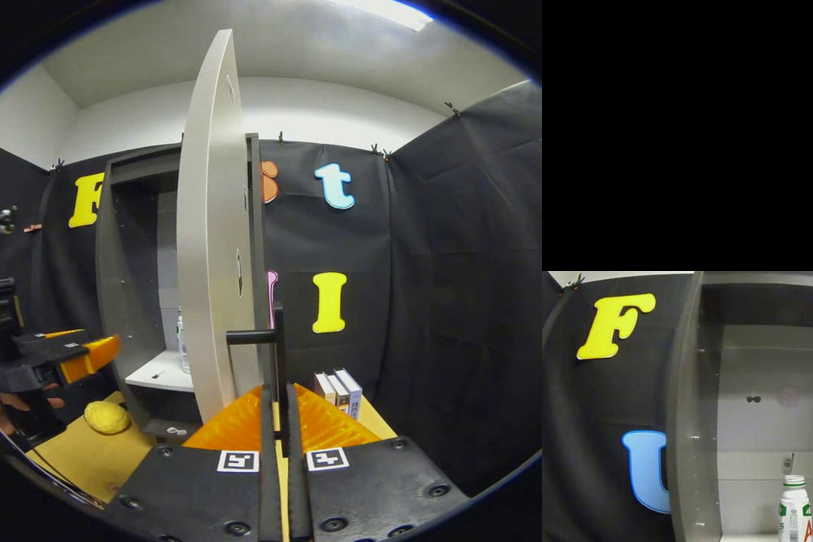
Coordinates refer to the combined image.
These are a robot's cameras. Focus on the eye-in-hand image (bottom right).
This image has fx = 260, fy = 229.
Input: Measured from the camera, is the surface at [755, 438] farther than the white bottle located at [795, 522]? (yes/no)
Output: yes
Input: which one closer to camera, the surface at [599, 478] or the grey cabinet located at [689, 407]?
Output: the grey cabinet located at [689, 407]
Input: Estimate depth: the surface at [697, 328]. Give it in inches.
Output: 16 inches
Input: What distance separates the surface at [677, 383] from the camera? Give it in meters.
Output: 0.33 meters
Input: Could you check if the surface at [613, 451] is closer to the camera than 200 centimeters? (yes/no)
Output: yes
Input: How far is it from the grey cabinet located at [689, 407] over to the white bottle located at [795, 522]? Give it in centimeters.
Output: 27 centimeters
